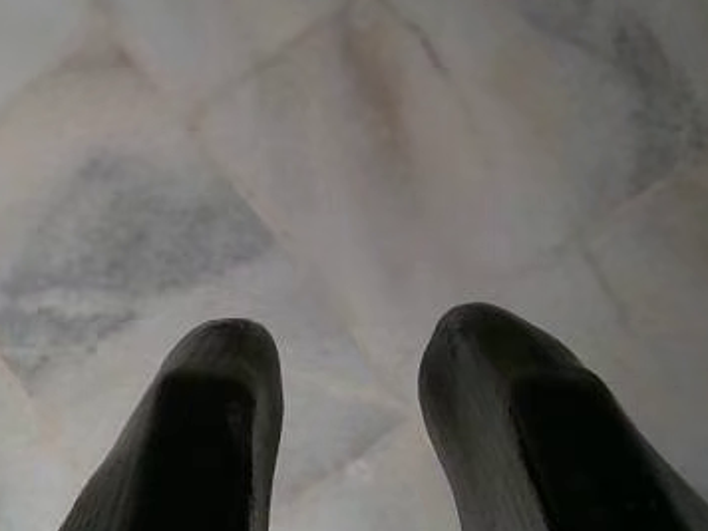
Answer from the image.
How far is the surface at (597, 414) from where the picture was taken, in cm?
That's 7.2 centimetres.
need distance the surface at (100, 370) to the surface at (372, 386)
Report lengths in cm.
Best guess: 22.8 centimetres.
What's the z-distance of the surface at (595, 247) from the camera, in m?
0.676 metres.
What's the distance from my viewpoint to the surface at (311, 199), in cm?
Its depth is about 68.6 centimetres.
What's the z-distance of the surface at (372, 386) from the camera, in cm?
The camera is 66.0 centimetres from the surface at (372, 386).
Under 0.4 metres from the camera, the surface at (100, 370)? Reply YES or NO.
NO
